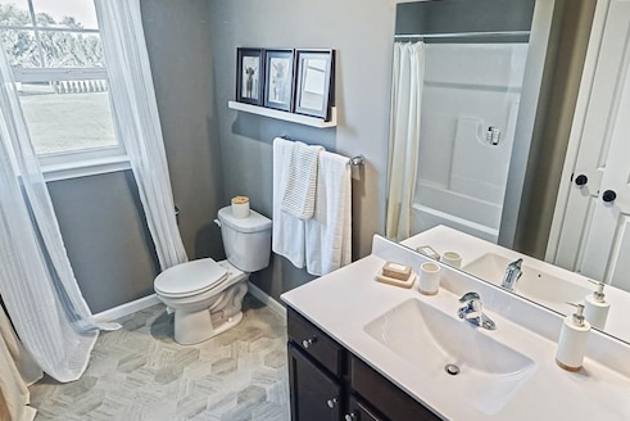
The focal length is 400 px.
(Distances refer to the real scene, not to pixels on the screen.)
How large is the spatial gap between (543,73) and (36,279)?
2487 millimetres

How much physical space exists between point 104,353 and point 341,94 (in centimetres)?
205

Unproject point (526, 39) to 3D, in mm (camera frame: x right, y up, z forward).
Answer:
(665, 537, 1203)

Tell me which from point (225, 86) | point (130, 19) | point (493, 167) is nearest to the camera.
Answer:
point (493, 167)

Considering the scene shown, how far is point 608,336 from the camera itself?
3.76 ft

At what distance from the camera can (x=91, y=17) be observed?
2.33m

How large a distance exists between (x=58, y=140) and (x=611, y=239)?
2706 millimetres

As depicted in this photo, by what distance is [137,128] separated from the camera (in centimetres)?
245

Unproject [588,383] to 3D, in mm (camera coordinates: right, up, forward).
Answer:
(765, -482, 1100)

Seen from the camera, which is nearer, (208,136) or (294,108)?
(294,108)

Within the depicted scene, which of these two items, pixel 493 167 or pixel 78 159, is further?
pixel 78 159

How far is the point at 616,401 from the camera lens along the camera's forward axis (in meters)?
1.04

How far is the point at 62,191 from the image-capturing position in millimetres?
2404

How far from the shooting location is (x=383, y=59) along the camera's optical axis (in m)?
1.64

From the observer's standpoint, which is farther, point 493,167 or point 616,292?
point 493,167

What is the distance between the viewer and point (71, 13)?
2.27m

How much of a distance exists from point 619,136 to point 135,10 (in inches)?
93.5

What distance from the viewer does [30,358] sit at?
2.30m

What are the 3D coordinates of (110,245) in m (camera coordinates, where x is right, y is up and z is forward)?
(-1.28, -0.22, 2.65)

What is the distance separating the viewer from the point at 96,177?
2.49 metres

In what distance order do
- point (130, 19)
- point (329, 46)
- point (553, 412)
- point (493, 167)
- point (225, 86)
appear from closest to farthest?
point (553, 412) → point (493, 167) → point (329, 46) → point (130, 19) → point (225, 86)

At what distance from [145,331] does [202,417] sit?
2.84ft

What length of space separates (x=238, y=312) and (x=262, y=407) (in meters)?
0.79
